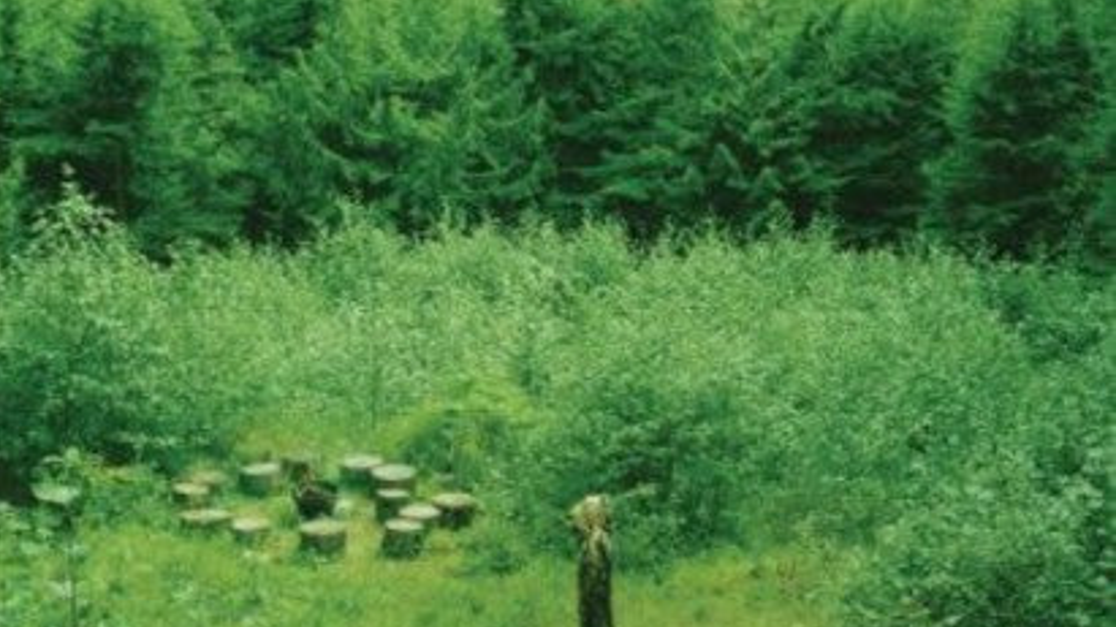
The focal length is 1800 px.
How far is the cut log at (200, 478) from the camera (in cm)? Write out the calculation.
Endpoints: (179, 478), (220, 491)
Actual span ≈ 35.6 cm
Span in pixels = sqrt((220 - 179)^2 + (491 - 478)^2) = 43 px
Distance = focal length * actual span / span in pixels = 1800 * 35.6 / 43 = 1490.2 cm
